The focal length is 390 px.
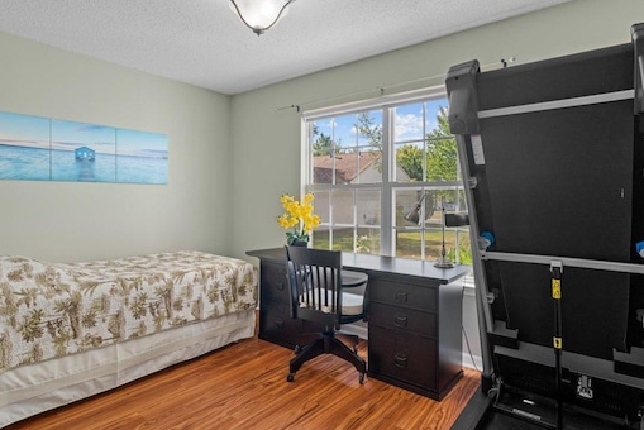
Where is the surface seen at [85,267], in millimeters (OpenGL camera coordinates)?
(-1800, -399, -2963)

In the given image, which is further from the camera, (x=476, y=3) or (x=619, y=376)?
(x=476, y=3)

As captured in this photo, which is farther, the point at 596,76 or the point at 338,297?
the point at 338,297

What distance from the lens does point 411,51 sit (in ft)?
10.0

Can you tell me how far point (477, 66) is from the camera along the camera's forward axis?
159 cm

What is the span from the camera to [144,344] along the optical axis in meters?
2.66

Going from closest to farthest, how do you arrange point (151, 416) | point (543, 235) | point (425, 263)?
point (543, 235) → point (151, 416) → point (425, 263)

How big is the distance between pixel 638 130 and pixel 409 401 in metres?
1.81

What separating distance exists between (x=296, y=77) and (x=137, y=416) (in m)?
3.07

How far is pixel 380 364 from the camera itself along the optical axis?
2.63 meters

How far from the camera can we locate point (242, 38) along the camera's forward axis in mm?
2943

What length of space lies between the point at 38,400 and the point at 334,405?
1.67 meters

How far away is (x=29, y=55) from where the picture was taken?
2974 millimetres

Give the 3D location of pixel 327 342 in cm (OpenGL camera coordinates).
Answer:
(3, -90, -278)

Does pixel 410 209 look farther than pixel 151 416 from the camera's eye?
Yes

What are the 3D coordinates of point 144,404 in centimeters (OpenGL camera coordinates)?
(-106, -113, -234)

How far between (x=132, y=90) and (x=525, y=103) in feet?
11.1

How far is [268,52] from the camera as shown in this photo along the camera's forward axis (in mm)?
3207

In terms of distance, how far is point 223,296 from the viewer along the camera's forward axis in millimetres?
3104

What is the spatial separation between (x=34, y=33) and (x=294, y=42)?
75.2 inches

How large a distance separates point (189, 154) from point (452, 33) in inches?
109

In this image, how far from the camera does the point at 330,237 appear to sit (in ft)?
12.2

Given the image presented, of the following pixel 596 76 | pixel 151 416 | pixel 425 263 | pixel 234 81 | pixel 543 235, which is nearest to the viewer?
pixel 596 76
